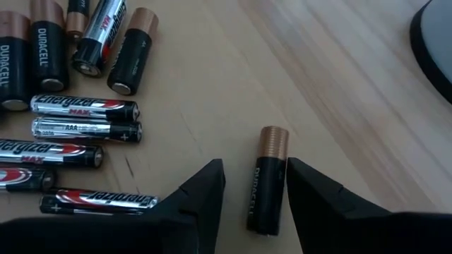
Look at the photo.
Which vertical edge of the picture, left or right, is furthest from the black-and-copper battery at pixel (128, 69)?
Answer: right
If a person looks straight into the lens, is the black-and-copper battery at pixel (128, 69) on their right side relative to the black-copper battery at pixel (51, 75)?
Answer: no
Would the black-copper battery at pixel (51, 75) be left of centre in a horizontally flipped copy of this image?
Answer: no
